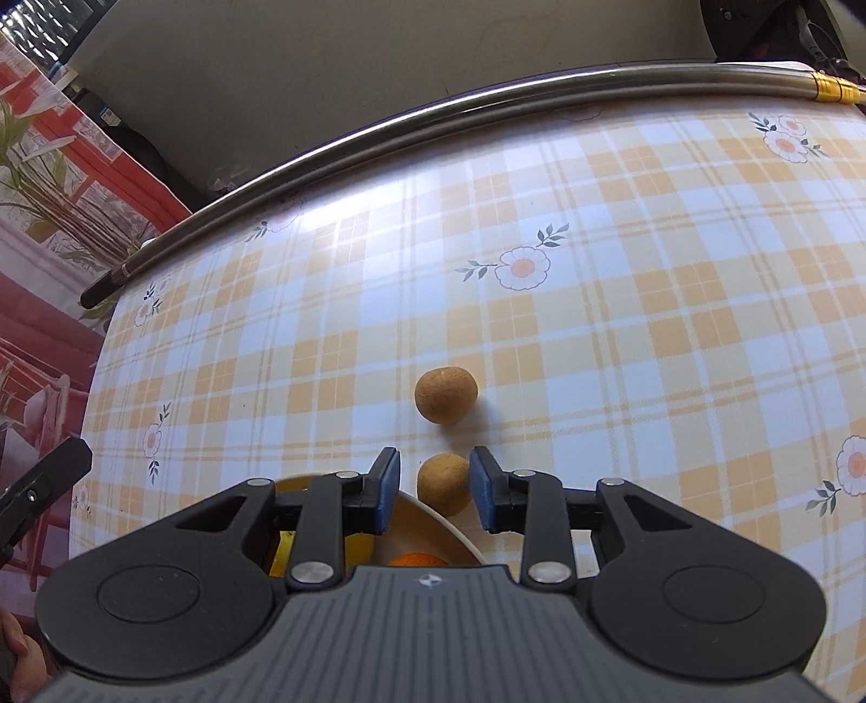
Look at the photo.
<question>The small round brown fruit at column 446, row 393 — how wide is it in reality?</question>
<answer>about 2.9 centimetres</answer>
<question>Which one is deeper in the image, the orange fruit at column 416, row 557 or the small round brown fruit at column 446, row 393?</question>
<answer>the small round brown fruit</answer>
